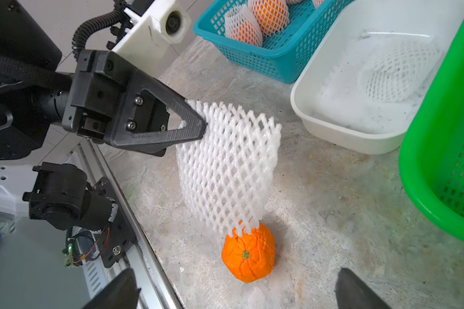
- How far is the blue basket near (280, 59) from the end effector fingertips? (in m) Digits only.
= 0.340
- How far is the orange near (248, 251) from the end effector fingertips? (in m) Digits only.
= 0.192
